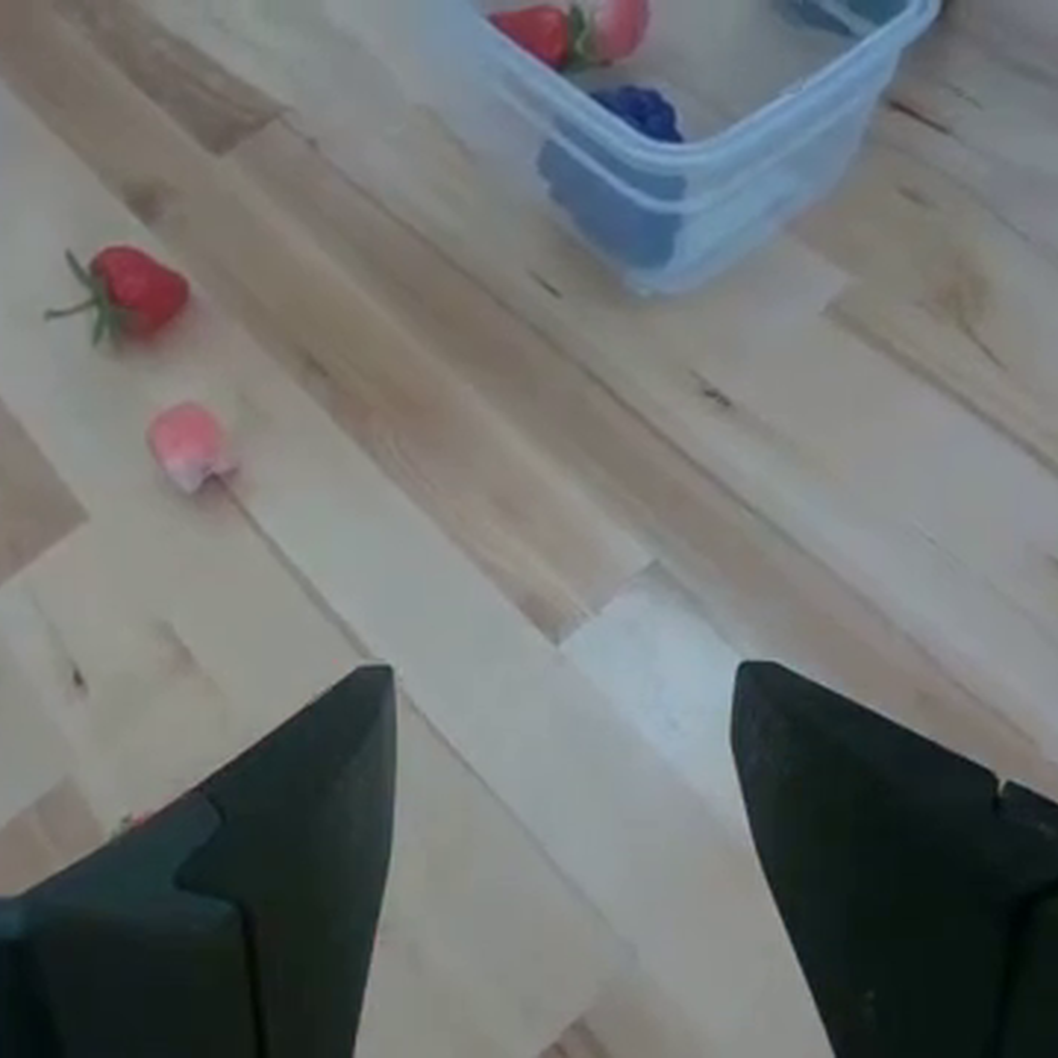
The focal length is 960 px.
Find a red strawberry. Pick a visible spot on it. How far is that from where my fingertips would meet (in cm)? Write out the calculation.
Where the fingertips would meet: pixel (568, 696), depth ≈ 10.9 cm
Red strawberry: pixel (136, 289), depth ≈ 34.8 cm
Forward = object depth − fingertip depth = 34.8 − 10.9 = 23.9 cm
Right of the fingertips ≈ -13.5 cm
Down from the fingertips ≈ -10.8 cm
Distance = √(forward² + right² + down²) = √(23.9² + (-13.5)² + (-10.8)²) = 29.5 cm
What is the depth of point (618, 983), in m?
0.253
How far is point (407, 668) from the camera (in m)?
0.299
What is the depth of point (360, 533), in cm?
32.2
